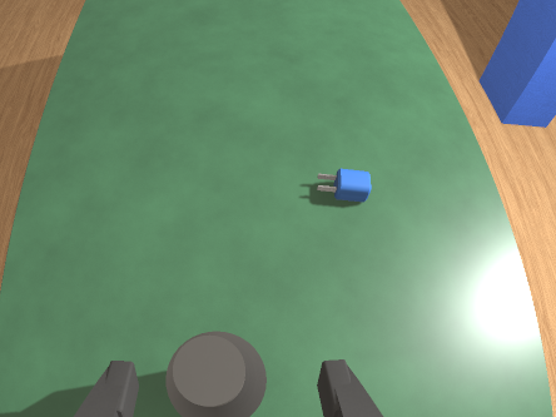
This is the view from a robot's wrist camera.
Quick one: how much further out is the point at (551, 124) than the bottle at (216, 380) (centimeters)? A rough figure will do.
Roughly 166 centimetres.
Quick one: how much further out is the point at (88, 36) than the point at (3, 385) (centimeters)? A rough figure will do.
Roughly 22 centimetres.
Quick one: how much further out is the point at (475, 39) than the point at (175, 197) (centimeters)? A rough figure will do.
Roughly 175 centimetres.
